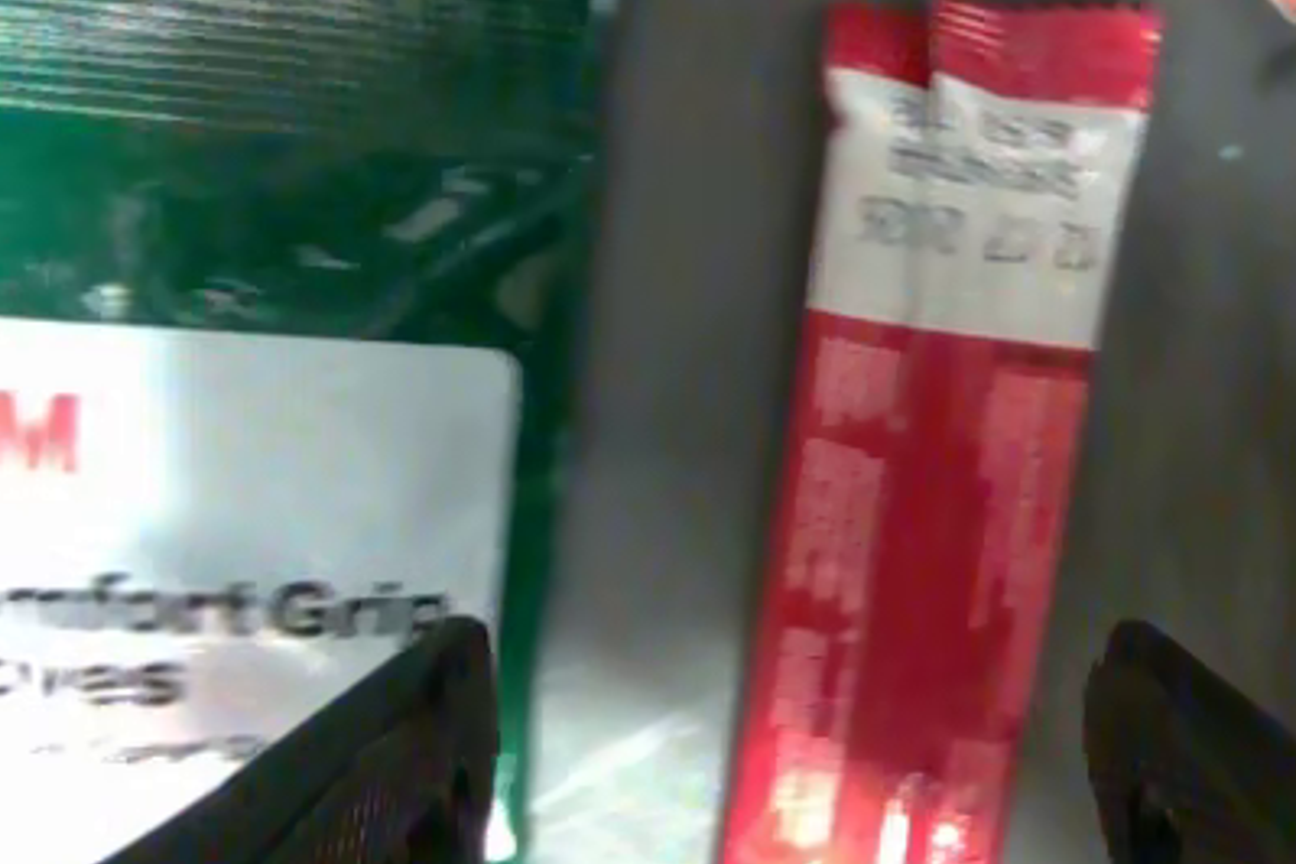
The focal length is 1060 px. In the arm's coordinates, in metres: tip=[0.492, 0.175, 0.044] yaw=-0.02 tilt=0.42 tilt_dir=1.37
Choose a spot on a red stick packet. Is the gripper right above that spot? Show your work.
Red stick packet: pixel (956, 368)
Where the gripper would land: (761, 615)
Offset right in the image ≈ 0.019 m
Offset up in the image ≈ 0.026 m
Image right, in the arm's axes = (cos(yaw), sin(yaw)) = (cos(-0.02), sin(-0.02)) = (1.000, -0.020)
Image up, in the arm's axes = (-sin(yaw), cos(yaw)) = (0.020, 1.000)
Move = offset right · image right + offset up · image up = 0.019 · (1.000, -0.020) + 0.026 · (0.020, 1.000) = (0.020, 0.026) m
Target = tip + move = (0.492, 0.175) + (0.020, 0.026) = (0.512, 0.201) m
Distance to move = √(0.020² + 0.026²) = 0.033 m
Lined up (within 0.02 m)? 0.033 ≥ 0.02, so no
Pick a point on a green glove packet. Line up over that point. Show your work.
Green glove packet: pixel (160, 368)
Where the gripper would land: (761, 615)
Offset right in the image ≈ -0.060 m
Offset up in the image ≈ 0.026 m
Image right, in the arm's axes = (cos(yaw), sin(yaw)) = (cos(-0.02), sin(-0.02)) = (1.000, -0.020)
Image up, in the arm's axes = (-sin(yaw), cos(yaw)) = (0.020, 1.000)
Move = offset right · image right + offset up · image up = -0.060 · (1.000, -0.020) + 0.026 · (0.020, 1.000) = (-0.059, 0.027) m
Target = tip + move = (0.492, 0.175) + (-0.059, 0.027) = (0.433, 0.202) m
Distance to move = √((-0.059)² + 0.027²) = 0.065 m
Already lined up (within 0.02 m)? 0.065 ≥ 0.02, so no
